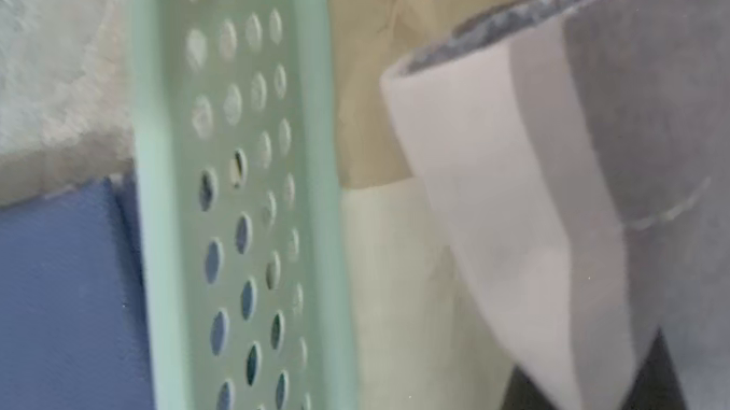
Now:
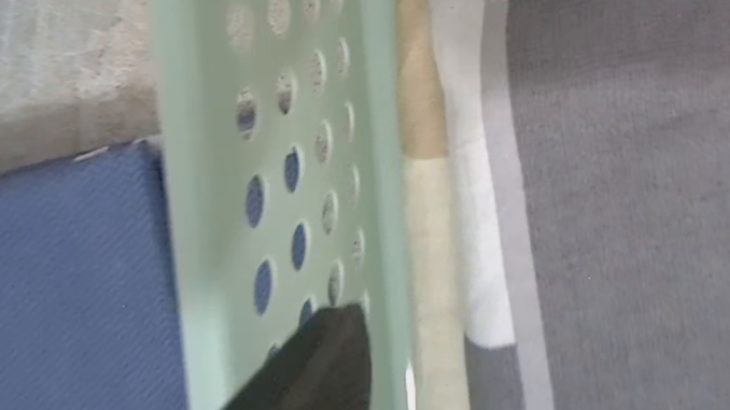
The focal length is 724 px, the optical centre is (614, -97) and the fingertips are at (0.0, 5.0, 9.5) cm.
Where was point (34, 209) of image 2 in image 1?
[5, 244]
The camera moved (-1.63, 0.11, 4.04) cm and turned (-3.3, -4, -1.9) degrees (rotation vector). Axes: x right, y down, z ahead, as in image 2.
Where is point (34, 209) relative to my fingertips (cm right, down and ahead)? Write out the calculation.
In image 1: (5, 244)
Lens distortion: small
With the camera's turn undone = (5, 244) rotated by (3.3, 4, 1.9) degrees = (90, 160)
Parallax in x = 90 - 34 = 56 px
Pixels from centre = 90 - 614 = -524 px
Depth = (focal length * move right - pixels from centre * move ahead) / parallax = (724 * (-1.63) - (-524) * 4.04) / 56 = (-1180.12 - (-2116.96)) / 56 = 936.84 / 56 = 16.7 cm
Right of the camera: about -13.4 cm
Down from the camera: about 6.6 cm
From the fingertips = (right, down, depth) - fingertips = (-13.4, 6.6, 16.7) - (0.0, 5.0, 9.5) = (-13.4, 1.6, 7.2) cm
Between the fingers? no
